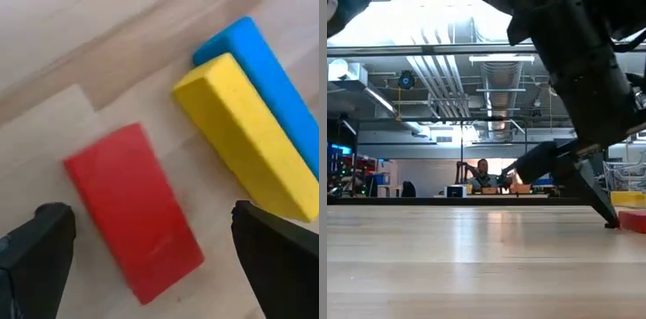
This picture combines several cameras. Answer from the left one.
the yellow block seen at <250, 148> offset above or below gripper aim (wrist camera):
up 24 mm
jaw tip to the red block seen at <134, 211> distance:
16 mm
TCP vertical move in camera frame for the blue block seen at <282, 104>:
up
